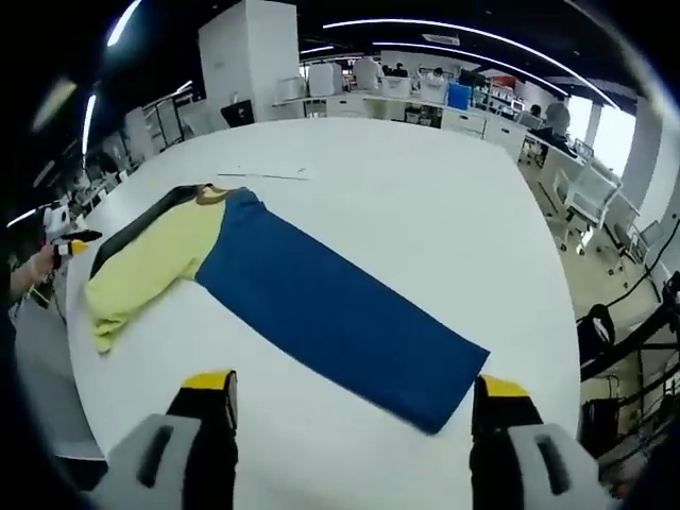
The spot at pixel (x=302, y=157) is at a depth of 18 in.
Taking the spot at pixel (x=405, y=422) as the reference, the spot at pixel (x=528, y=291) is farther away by 3 in.
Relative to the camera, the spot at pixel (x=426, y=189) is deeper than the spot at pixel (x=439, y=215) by 2 in.
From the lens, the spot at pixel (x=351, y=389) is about 6 in away.
